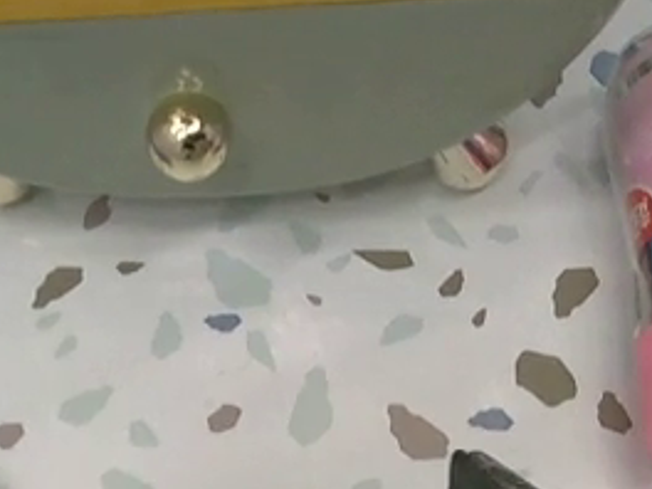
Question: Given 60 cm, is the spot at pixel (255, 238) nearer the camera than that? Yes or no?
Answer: Yes.

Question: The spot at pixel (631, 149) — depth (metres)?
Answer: 0.283 m.

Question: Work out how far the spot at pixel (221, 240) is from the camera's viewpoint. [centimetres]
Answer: 31.0 cm.

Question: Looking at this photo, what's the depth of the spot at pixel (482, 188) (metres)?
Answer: 0.315 m.

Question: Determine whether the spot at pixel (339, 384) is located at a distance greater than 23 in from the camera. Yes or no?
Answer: No.

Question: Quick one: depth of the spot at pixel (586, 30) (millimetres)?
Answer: 239 mm.

